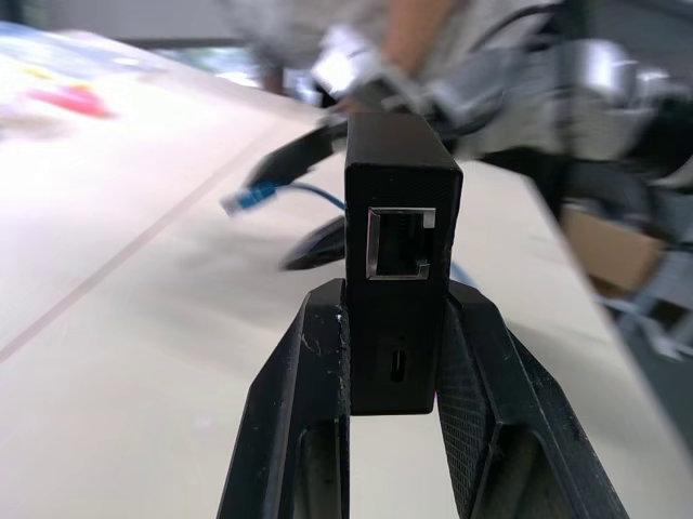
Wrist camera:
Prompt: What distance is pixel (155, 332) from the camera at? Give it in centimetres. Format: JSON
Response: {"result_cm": 22.5}

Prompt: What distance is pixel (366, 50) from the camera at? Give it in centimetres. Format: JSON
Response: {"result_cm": 25.2}

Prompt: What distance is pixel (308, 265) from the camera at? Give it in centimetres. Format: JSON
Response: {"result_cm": 24.4}

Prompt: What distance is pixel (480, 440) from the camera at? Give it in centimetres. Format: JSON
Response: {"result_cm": 6.2}

